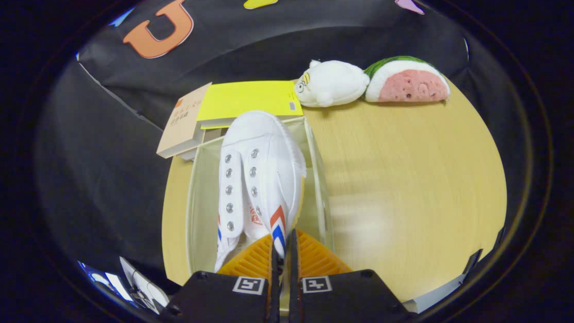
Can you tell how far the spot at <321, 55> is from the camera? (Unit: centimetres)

42.4 centimetres

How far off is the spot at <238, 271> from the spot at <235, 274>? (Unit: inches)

0.1 inches

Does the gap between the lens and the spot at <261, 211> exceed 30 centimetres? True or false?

false

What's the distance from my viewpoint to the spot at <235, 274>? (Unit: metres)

0.070 metres

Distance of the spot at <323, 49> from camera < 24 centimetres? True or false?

false

